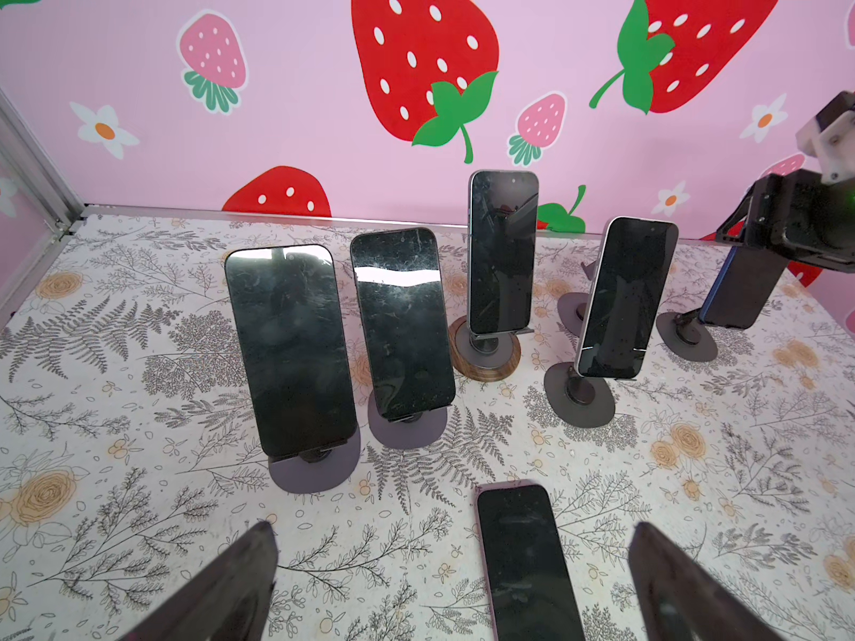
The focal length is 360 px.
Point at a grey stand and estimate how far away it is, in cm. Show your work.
Location: (582, 399)
Edge pixels: (544, 380), (614, 415)
Size in pixels = sqrt((614 - 544)^2 + (415 - 380)^2) = 78 px
Physical size: about 8.7 cm
Distance from the camera = focal length * physical size / size in pixels = 360 * 8.7 / 78 = 40.2 cm
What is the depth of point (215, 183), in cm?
51.4
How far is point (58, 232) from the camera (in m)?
0.48
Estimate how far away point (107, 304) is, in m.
0.40
